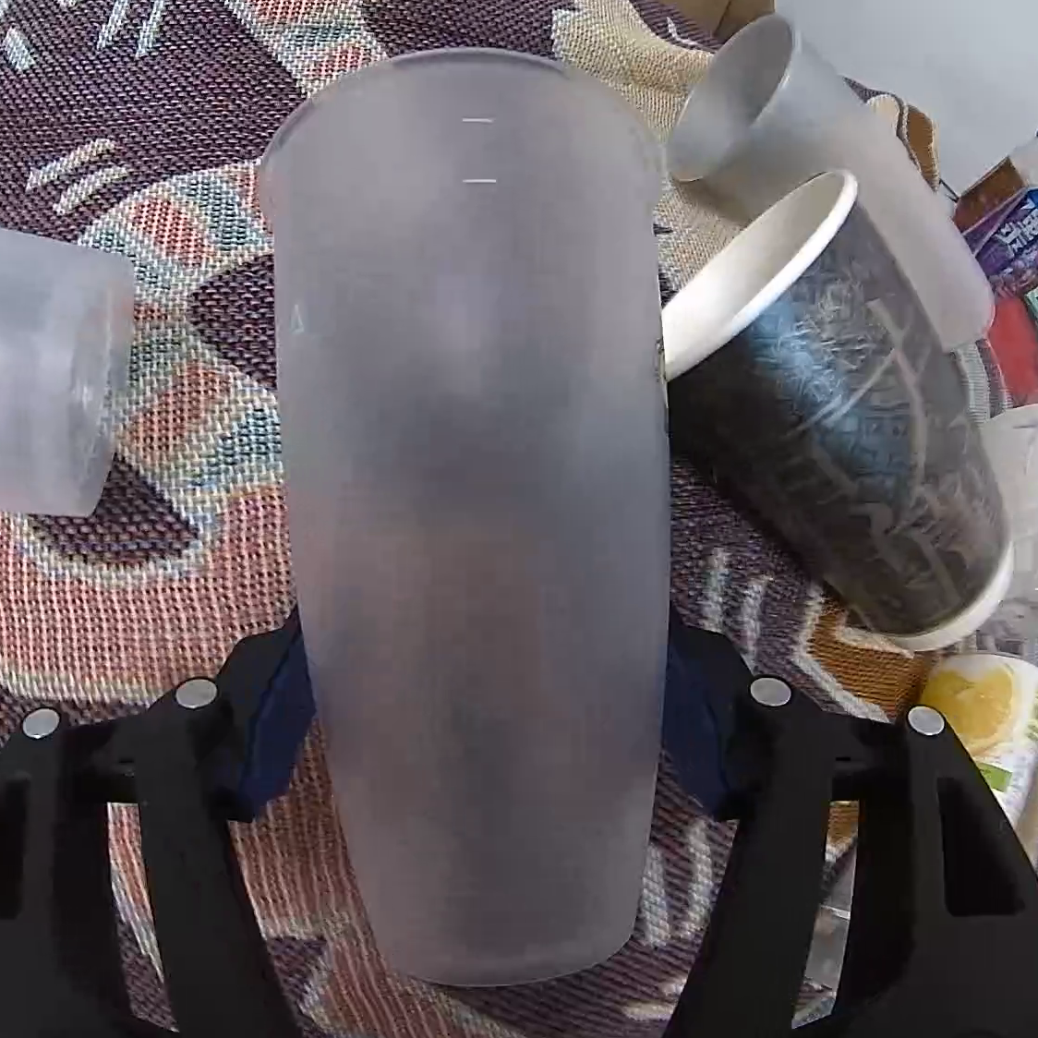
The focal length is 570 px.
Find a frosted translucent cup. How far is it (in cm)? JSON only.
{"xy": [458, 207], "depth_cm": 7.9}
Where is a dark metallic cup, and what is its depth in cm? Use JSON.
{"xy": [816, 394], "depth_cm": 10.8}
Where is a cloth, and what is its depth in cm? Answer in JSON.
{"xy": [103, 102], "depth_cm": 13.9}
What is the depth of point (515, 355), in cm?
7.9
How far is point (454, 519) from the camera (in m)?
0.08
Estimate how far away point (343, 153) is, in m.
0.08
